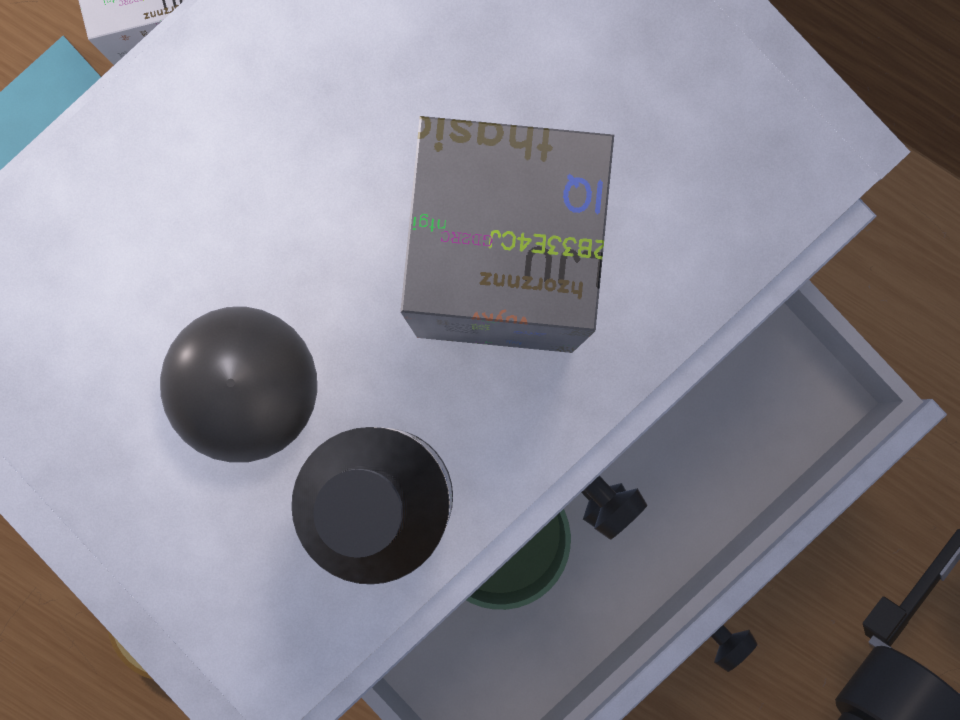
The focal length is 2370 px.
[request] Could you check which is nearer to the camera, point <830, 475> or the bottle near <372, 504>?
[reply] The bottle near <372, 504>
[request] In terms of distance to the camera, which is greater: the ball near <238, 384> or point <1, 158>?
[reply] Point <1, 158>
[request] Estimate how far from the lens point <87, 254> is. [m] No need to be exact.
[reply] 1.04 meters
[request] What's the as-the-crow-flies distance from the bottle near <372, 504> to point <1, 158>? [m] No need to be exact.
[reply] 0.96 meters
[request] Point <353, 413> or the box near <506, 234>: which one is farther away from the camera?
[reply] Point <353, 413>
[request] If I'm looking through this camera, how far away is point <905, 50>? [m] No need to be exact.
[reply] 2.57 meters
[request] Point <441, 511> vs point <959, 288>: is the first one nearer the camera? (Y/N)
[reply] Y
